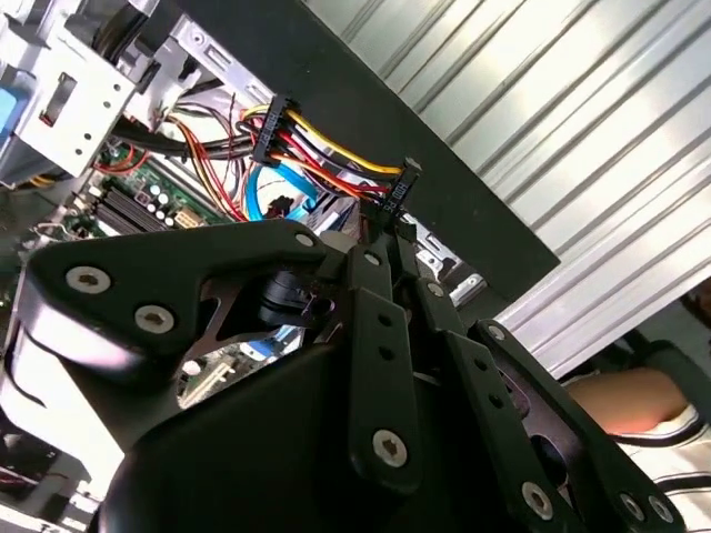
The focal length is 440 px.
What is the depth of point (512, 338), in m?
0.125
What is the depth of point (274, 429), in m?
0.066
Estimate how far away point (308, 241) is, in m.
0.114
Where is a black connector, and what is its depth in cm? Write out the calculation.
Position in the image: (274, 119)
Edges: (264, 165), (282, 96)
Apparent span = sqrt((282 - 264)^2 + (165 - 96)^2) = 71 px
Actual span: about 3.2 cm
Depth = focal length * actual span / apparent span = 440 * 3.2 / 71 = 19.8 cm
